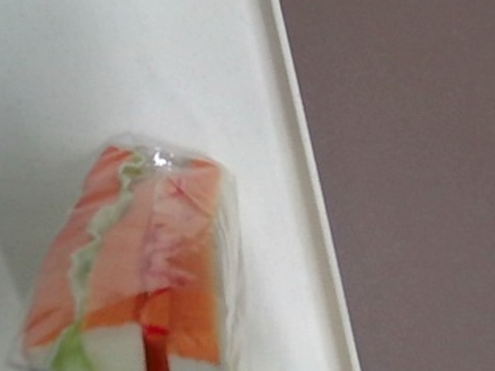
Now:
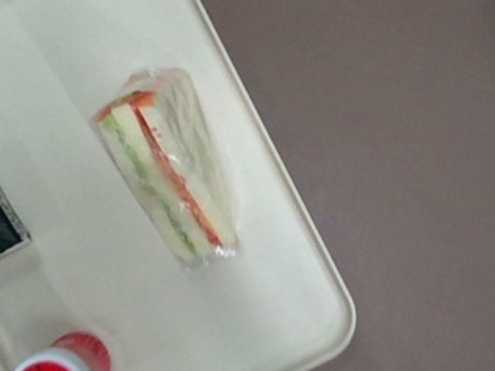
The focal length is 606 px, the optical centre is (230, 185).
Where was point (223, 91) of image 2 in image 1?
[282, 219]
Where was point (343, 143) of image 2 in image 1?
[464, 358]
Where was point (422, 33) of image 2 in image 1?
out of view
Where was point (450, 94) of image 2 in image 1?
out of view
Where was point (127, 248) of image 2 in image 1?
out of view
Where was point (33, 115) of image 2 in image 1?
out of view
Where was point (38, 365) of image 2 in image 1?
out of view
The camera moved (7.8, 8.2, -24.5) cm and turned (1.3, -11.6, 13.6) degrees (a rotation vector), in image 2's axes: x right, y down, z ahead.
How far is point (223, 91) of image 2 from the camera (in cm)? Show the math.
Match in image 1: (282, 219)
Lens distortion: small
Corrected for the turn = (282, 219) rotated by (-1.3, 11.6, -13.6) degrees = (417, 206)
Parallax in x = 417 - 223 = 194 px
Pixels from centre = 417 - 230 = 187 px
Depth = (focal length · move right - pixels from centre · move ahead) / parallax = (606 · 7.8 - 187 · (-24.5)) / 194 = (4726.8 - (-4581.5)) / 194 = 9308.3 / 194 = 48.0 cm
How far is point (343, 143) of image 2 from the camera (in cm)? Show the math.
Match in image 1: (464, 358)
Lens distortion: small
Corrected for the turn = (464, 358) rotated by (-1.3, 11.6, -13.6) degrees = (662, 311)
Parallax in x = 662 - 343 = 319 px
Pixels from centre = 662 - 230 = 432 px
Depth = (focal length · move right - pixels from centre · move ahead) / parallax = (606 · 7.8 - 432 · (-24.5)) / 319 = (4726.8 - (-10584)) / 319 = 15310.8 / 319 = 48.0 cm
